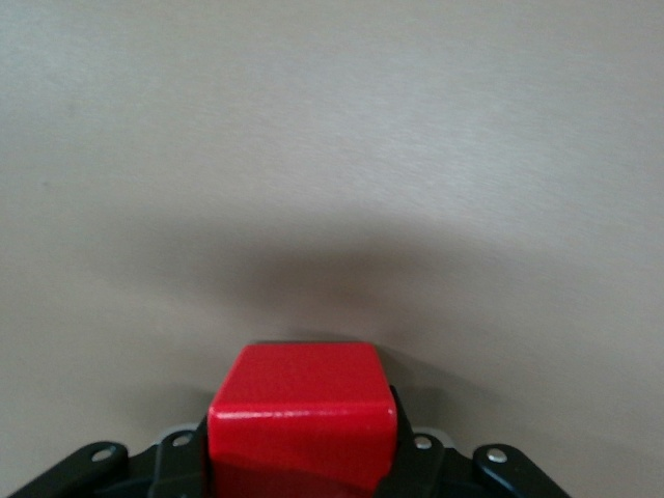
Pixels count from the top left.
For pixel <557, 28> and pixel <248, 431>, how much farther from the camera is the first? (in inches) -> Around 1.0 inches
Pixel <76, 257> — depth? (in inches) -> Around 6.3 inches
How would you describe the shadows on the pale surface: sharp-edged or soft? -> Mostly soft and blurry
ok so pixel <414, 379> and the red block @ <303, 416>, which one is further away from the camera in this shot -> Pixel <414, 379>
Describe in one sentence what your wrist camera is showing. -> A glossy red block sits between the black fingers of a gripper, with a plain pale grey surface filling the rest of the view.
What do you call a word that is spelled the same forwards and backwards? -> It is called a palindrome.
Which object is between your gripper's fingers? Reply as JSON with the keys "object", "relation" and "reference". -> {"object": "red block", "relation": "between", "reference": "black gripper fingers"}
